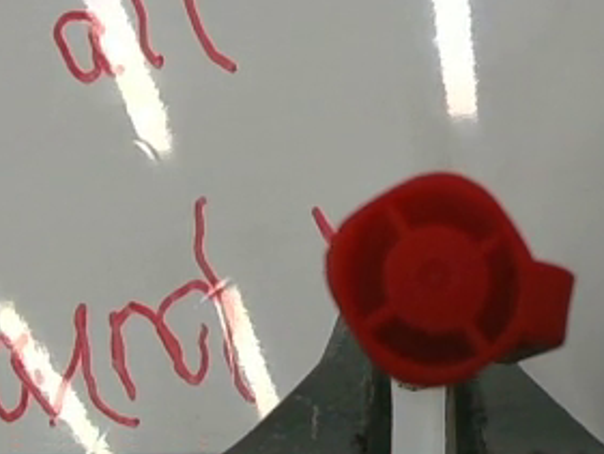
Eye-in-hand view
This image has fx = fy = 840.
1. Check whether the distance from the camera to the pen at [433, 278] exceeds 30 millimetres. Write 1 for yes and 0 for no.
1
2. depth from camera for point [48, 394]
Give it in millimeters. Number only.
275
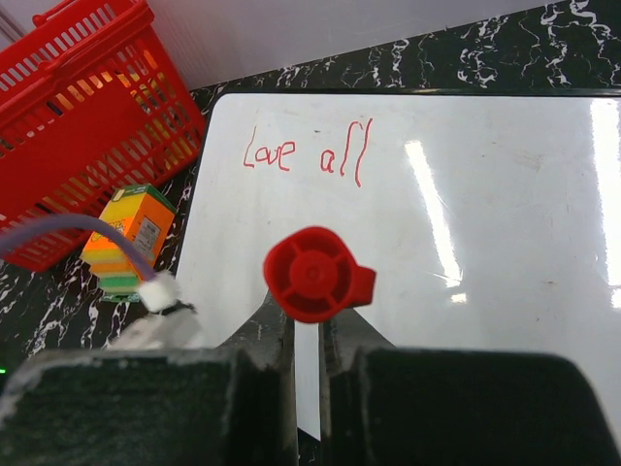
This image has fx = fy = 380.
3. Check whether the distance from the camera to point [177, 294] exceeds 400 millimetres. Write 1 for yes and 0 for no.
0
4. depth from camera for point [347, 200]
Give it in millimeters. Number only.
324
